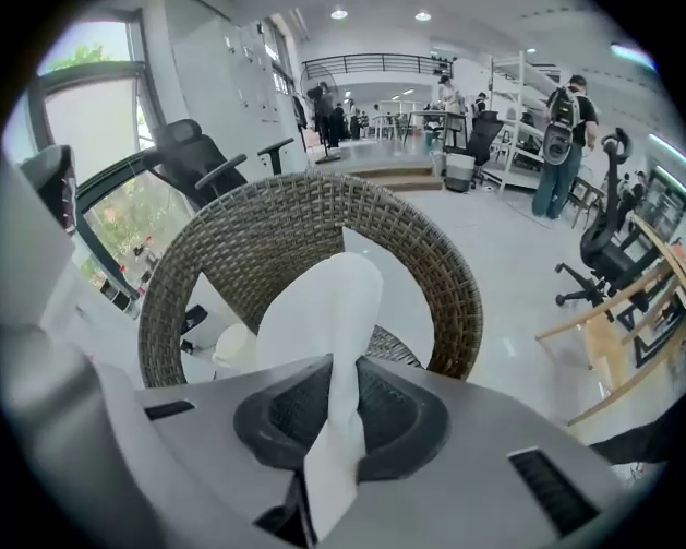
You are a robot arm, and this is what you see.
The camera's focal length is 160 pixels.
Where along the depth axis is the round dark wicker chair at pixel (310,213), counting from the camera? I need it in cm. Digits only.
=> 26.9
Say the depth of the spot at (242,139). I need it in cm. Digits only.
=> 87.3
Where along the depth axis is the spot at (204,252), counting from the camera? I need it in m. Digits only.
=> 0.251
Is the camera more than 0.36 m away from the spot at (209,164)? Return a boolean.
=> true
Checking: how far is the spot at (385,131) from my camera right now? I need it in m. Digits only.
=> 3.809
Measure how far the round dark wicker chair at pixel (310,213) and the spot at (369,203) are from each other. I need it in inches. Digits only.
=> 4.0
